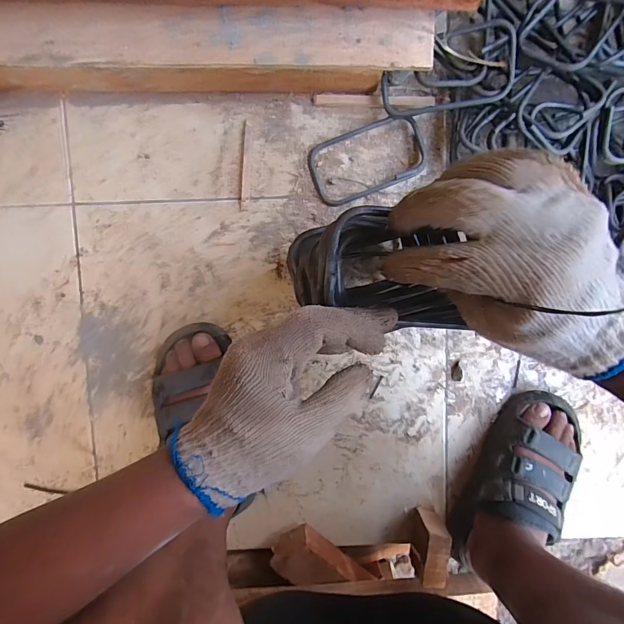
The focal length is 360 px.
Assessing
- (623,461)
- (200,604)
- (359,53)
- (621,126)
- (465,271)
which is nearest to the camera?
(465,271)

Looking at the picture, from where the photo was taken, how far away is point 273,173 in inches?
18.86

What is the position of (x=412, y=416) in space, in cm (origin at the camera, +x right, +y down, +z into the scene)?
(14.2, 14.8, 51.0)

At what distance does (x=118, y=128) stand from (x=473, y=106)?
45.1 cm

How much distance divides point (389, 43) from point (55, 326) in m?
0.55

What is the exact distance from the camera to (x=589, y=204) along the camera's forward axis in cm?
18.7

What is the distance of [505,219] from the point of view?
0.600ft

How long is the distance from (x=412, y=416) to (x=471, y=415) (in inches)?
3.32

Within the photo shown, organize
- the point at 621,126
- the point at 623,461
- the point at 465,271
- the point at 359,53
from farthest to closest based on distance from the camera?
1. the point at 623,461
2. the point at 621,126
3. the point at 359,53
4. the point at 465,271

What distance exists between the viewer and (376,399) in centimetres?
50.6

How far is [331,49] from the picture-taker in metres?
0.40

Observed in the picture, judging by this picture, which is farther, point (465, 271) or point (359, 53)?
point (359, 53)

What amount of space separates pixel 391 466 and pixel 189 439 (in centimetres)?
37.6

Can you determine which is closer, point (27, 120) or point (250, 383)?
point (250, 383)

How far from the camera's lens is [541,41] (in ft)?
1.37

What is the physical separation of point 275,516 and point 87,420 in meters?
0.30

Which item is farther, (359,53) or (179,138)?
(179,138)

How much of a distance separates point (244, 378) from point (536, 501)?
1.394 ft

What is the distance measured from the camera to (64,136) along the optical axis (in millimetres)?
475

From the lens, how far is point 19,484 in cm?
51.7

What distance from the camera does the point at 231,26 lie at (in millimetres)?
401

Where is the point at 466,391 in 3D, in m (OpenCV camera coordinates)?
(0.217, 0.112, 0.507)

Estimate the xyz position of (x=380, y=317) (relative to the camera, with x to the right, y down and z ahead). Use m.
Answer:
(0.046, 0.004, 0.245)
